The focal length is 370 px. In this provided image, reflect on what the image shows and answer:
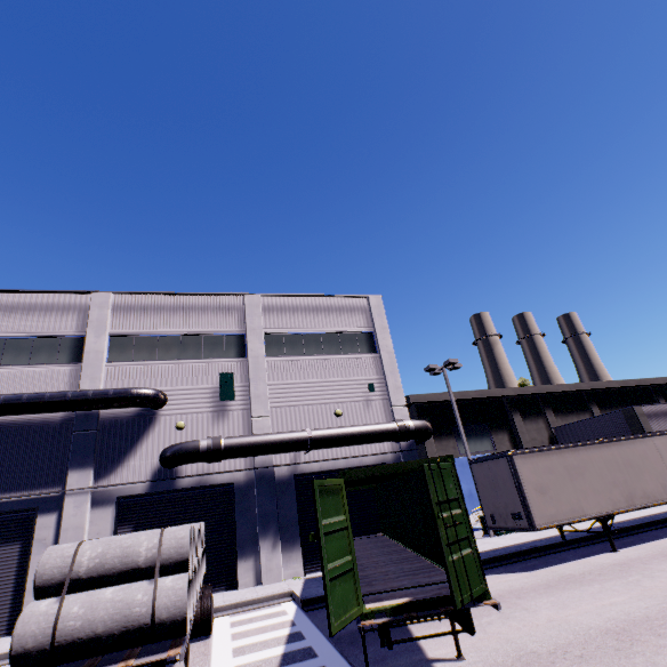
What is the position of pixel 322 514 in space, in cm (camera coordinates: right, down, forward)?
(-17, 270, 533)

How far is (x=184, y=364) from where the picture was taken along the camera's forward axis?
62.7 feet

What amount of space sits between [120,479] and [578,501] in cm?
1913

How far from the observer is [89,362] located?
17.7 meters

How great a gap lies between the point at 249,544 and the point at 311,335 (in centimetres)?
1143

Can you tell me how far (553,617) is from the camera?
8.56 m

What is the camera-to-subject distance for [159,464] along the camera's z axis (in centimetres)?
1672

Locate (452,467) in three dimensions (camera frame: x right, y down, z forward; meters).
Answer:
(2.04, 2.34, 6.30)

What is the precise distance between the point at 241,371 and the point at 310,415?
14.6 ft

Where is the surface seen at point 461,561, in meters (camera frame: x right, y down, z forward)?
(1.91, 3.43, 5.42)

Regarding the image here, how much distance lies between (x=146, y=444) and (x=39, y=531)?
4.99m

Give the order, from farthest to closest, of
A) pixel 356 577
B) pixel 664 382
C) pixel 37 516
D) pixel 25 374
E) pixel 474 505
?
pixel 664 382
pixel 474 505
pixel 25 374
pixel 37 516
pixel 356 577

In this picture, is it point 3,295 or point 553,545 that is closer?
point 553,545

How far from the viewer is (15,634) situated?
4.90 metres

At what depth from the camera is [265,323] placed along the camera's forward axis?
70.6 ft

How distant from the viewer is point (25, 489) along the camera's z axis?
587 inches

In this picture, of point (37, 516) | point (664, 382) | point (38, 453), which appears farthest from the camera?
point (664, 382)

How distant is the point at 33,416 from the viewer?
1617 centimetres

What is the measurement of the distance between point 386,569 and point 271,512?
10144 millimetres

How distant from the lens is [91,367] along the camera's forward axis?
17.6 metres

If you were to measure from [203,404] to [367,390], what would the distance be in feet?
29.9

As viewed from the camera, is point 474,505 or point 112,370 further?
point 474,505

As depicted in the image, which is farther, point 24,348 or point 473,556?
point 24,348
